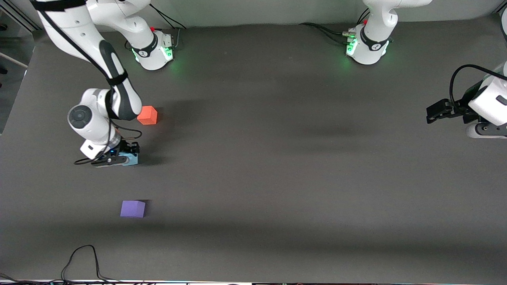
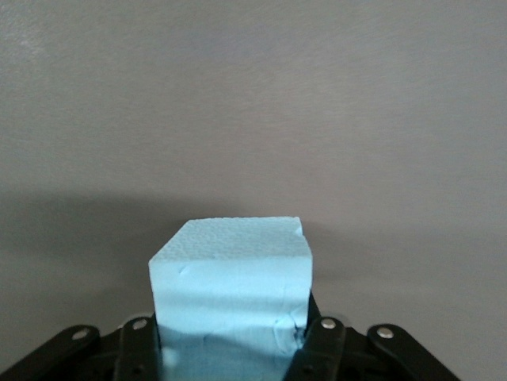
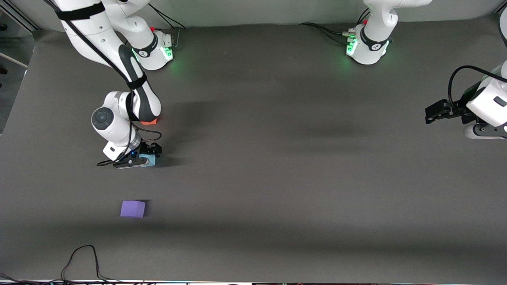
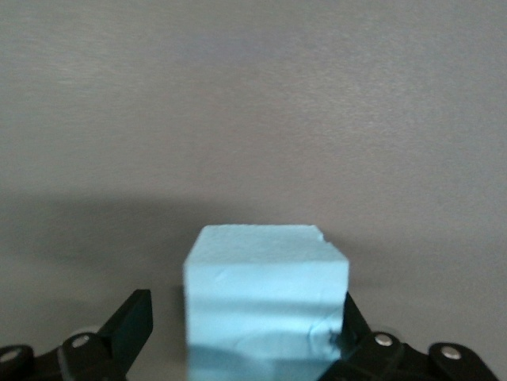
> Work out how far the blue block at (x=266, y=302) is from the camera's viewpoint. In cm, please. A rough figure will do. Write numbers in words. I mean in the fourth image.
Eleven centimetres.
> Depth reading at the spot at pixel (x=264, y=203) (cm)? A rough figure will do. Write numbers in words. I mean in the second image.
Eighteen centimetres.
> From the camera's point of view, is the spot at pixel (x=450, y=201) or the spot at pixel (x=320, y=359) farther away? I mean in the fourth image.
The spot at pixel (x=450, y=201).
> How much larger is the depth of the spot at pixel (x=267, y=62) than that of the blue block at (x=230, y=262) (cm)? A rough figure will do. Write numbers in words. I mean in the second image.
Seven centimetres.
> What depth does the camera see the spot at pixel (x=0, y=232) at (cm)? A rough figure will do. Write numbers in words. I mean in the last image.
Sixteen centimetres.
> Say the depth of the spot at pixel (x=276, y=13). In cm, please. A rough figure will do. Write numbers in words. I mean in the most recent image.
Fifteen centimetres.
